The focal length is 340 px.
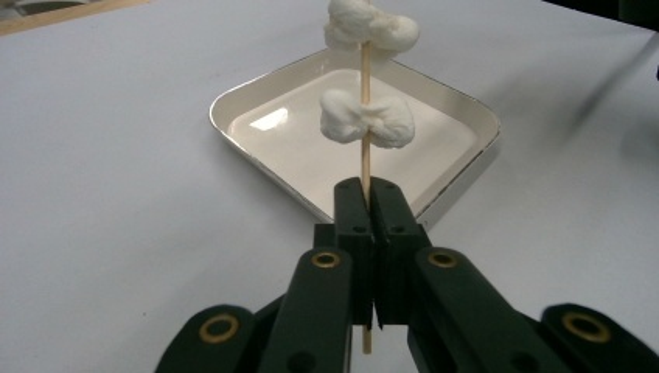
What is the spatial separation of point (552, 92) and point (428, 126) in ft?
0.445

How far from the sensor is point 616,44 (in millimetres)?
360

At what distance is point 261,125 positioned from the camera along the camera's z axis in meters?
0.231

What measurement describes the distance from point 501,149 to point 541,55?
17.6cm

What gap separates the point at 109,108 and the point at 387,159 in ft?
0.653

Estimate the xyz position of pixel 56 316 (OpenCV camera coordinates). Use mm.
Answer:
(-115, 55, 141)

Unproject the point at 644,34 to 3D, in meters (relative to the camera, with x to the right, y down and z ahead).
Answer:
(0.356, -0.172, 0.381)

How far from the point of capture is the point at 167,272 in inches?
6.18

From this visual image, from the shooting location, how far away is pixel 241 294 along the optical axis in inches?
5.99

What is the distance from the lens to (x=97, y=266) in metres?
0.157

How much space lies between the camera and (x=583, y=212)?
7.77 inches

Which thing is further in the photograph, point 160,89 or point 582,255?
point 160,89

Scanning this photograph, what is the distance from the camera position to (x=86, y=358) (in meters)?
0.131

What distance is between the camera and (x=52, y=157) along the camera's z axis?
0.664 ft

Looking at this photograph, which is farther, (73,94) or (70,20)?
(70,20)

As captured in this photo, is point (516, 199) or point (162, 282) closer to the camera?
point (162, 282)

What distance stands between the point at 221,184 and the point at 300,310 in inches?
6.06
